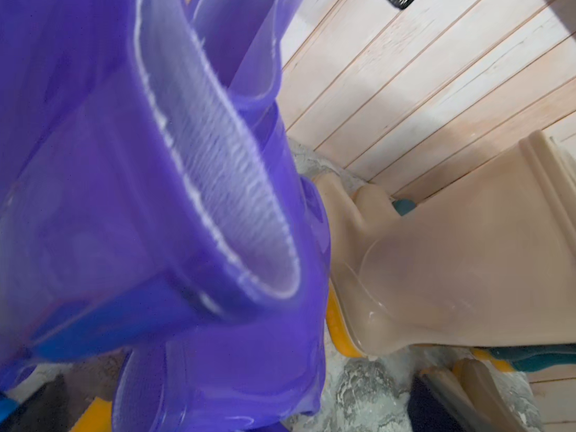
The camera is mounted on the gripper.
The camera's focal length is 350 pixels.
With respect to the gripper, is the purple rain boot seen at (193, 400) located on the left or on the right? left
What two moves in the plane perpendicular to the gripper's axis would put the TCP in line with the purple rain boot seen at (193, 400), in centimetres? 1.9 centimetres left, 5.4 centimetres down
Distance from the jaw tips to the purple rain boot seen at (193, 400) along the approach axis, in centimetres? about 3.4 centimetres
